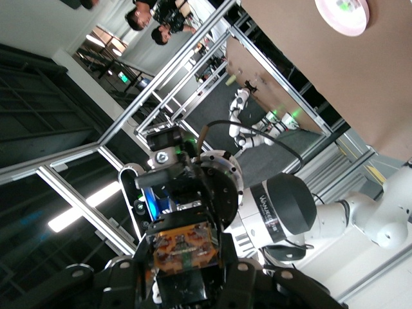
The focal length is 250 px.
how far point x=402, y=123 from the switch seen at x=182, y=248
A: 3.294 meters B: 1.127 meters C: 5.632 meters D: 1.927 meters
B
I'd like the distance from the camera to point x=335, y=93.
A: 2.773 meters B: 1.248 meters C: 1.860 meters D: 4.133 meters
B
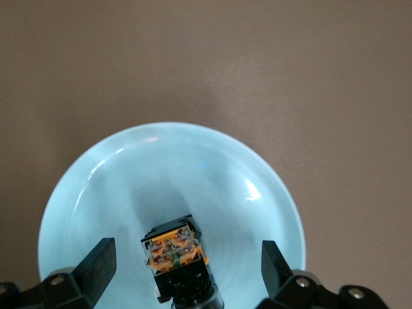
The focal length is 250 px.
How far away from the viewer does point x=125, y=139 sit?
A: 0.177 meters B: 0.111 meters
A
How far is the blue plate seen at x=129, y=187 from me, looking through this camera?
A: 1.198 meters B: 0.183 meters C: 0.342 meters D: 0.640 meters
B
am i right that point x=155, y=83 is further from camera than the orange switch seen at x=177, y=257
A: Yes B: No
A
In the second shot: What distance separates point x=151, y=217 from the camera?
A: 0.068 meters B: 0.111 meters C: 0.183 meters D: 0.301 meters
C
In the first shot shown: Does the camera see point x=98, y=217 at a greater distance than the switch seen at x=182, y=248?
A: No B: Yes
B
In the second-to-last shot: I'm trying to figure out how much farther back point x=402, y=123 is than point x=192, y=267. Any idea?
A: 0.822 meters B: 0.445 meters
A
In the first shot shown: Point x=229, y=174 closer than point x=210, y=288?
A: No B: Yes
A
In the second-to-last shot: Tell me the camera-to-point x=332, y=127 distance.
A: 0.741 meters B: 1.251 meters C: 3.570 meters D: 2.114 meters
D
